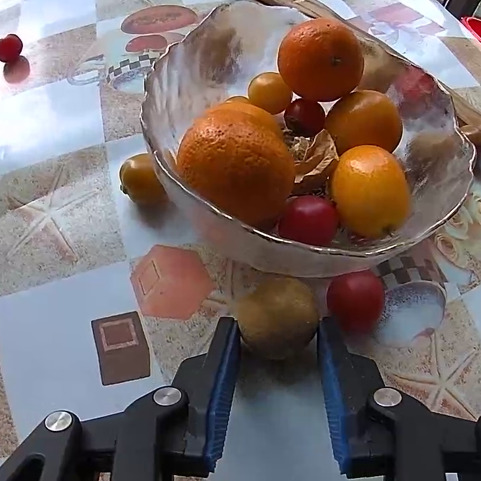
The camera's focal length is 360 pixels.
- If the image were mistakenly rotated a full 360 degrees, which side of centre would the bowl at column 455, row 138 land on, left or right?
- right
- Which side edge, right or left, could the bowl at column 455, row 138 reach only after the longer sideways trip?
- left
